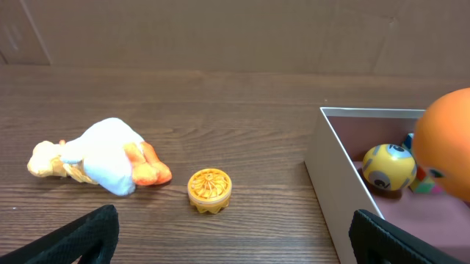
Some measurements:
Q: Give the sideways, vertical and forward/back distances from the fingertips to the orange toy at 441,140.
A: 0.117 m to the right; 0.010 m up; 0.048 m forward
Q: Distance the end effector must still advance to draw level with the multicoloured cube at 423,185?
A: 0.170 m
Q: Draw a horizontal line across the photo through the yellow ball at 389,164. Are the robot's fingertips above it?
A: no
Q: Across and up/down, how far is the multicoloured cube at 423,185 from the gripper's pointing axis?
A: 0.238 m to the right; 0.120 m down
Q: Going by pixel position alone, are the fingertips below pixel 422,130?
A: yes
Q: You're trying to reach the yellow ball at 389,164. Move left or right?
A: right
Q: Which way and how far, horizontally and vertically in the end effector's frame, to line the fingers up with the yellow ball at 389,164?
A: 0.180 m to the right; 0.083 m down
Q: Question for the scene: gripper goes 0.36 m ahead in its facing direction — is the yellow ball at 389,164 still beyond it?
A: no
